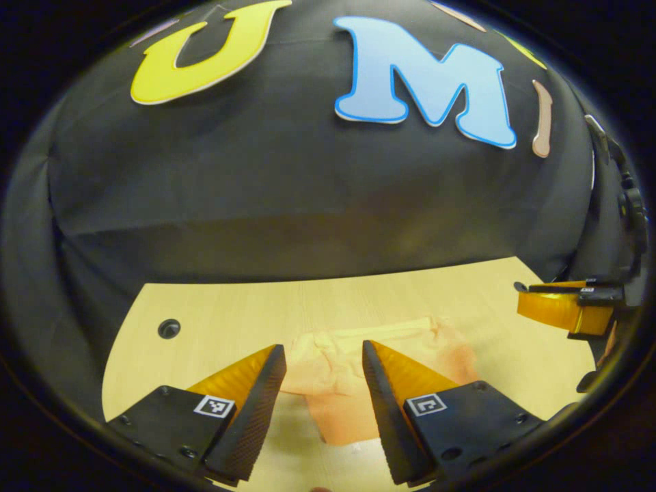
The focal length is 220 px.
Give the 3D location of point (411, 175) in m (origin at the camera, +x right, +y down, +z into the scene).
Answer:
(0.166, -0.158, 0.392)

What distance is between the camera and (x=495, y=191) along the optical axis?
43.0 centimetres

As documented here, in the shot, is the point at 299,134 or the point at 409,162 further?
the point at 409,162

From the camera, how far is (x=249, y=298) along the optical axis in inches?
17.21

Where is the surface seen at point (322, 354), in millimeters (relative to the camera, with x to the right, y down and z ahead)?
(-8, 211, 330)

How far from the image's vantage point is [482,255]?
0.560 meters

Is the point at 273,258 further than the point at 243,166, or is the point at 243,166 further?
the point at 273,258

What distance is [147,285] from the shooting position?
0.430 metres

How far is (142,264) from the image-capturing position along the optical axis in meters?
0.401

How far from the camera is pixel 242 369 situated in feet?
0.329

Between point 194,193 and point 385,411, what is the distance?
438mm

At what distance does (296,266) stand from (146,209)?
1.209 feet

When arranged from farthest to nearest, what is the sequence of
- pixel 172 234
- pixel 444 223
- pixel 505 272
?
pixel 505 272 → pixel 444 223 → pixel 172 234

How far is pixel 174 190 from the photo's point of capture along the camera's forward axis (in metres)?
0.334

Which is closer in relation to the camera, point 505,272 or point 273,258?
point 273,258

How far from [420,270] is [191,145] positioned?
0.618m

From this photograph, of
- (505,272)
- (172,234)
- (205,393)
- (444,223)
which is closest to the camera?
(205,393)

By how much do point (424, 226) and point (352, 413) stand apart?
443 millimetres

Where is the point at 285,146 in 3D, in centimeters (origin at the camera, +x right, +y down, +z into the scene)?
(-7.1, -19.4, 33.5)

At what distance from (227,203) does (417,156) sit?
377 millimetres

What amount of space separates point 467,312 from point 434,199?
29.9 cm

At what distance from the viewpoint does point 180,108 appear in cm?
25.4

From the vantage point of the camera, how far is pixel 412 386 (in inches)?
3.28
